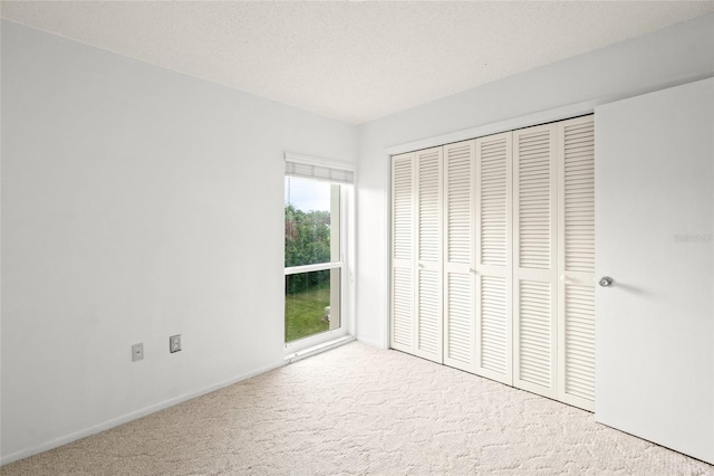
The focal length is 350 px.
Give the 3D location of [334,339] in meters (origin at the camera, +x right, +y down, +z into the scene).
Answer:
(-0.25, 1.11, 3.87)

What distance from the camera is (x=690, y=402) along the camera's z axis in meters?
1.92

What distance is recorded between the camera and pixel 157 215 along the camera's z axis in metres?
2.49

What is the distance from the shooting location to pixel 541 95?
2.59 metres

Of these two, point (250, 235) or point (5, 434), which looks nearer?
point (5, 434)

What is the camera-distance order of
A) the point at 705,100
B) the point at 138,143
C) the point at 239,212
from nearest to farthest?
the point at 705,100
the point at 138,143
the point at 239,212

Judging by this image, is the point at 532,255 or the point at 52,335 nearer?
the point at 52,335

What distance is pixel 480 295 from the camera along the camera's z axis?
2.95 metres

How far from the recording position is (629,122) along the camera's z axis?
2117 mm

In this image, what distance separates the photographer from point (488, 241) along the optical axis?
290 centimetres

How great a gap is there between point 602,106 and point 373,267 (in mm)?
2380

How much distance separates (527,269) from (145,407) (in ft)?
9.56

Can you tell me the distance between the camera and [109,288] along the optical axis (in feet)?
7.50

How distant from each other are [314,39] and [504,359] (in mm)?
2702

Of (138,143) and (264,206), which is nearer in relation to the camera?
(138,143)

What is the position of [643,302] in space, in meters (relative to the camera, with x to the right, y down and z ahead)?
(1.68, 0.38, 2.07)

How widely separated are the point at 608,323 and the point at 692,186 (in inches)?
35.3

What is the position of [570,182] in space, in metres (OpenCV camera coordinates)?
(1.49, -0.39, 2.46)

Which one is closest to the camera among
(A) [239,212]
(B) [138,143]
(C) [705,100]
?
(C) [705,100]

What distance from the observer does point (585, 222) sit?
2.40 metres

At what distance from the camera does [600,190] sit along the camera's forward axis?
7.30 feet

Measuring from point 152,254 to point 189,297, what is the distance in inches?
16.7

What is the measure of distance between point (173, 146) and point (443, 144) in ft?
7.25
